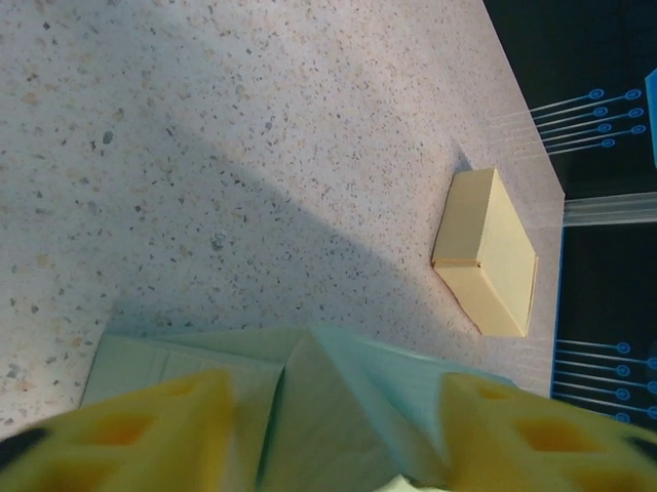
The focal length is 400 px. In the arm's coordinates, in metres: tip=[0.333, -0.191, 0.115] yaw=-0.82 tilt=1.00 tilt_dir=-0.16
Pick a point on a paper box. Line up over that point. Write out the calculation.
Paper box: pixel (339, 411)
Spot straight below the gripper: (333, 392)
Offset right in the picture ≈ -0.010 m
Offset up in the picture ≈ 0.000 m
Picture right, in the arm's axes = (cos(yaw), sin(yaw)) = (cos(-0.82), sin(-0.82)) = (0.682, -0.731)
Picture up, in the arm's axes = (-sin(yaw), cos(yaw)) = (0.731, 0.682)
Move = offset right × picture right + offset up × picture up = -0.010 × (0.682, -0.731) + 0.000 × (0.731, 0.682) = (-0.007, 0.007) m
New position = tip + move = (0.333, -0.191) + (-0.007, 0.007) = (0.326, -0.184) m
Distance to move = √((-0.007)² + 0.007²) = 0.010 m
Lined up to begin with (within 0.02 m)? 0.010 < 0.02, so yes
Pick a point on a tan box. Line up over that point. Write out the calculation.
Tan box: pixel (488, 251)
Spot straight below the gripper: (333, 392)
Offset right in the picture ≈ 0.272 m
Offset up in the picture ≈ 0.046 m
Picture right, in the arm's axes = (cos(yaw), sin(yaw)) = (cos(-0.82), sin(-0.82)) = (0.682, -0.731)
Picture up, in the arm's axes = (-sin(yaw), cos(yaw)) = (0.731, 0.682)
Move = offset right × picture right + offset up × picture up = 0.272 × (0.682, -0.731) + 0.046 × (0.731, 0.682) = (0.219, -0.167) m
New position = tip + move = (0.333, -0.191) + (0.219, -0.167) = (0.552, -0.358) m
Distance to move = √(0.219² + (-0.167)²) = 0.275 m
Lined up to begin with (within 0.02 m)? 0.275 ≥ 0.02, so no
